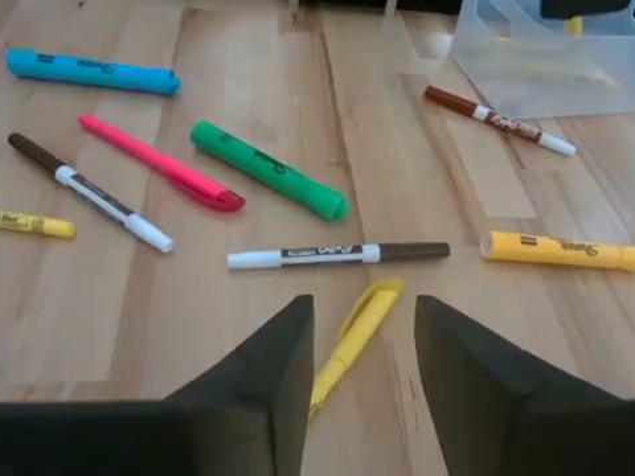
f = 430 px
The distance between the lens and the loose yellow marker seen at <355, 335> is 22.3 centimetres.
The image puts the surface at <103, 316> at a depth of 22.1 centimetres.
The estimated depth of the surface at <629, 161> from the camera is 36.6 centimetres.
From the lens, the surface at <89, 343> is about 21.2 centimetres away.
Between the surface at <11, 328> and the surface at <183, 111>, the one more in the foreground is the surface at <11, 328>.
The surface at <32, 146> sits 27.3 centimetres from the camera.
